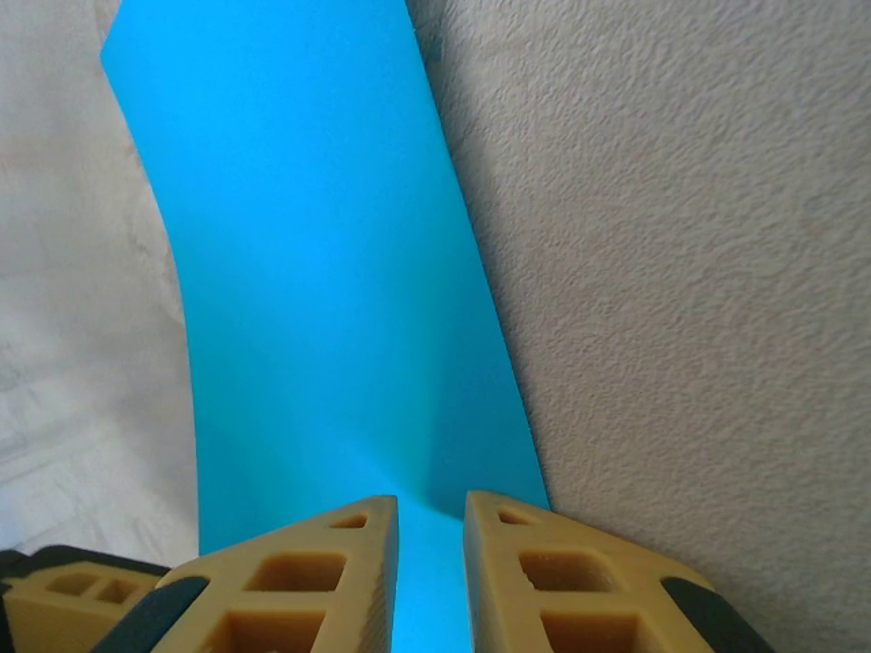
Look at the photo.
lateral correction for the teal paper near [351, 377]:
Left.
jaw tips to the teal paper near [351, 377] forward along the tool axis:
17 millimeters.
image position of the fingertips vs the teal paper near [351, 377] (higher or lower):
Lower.
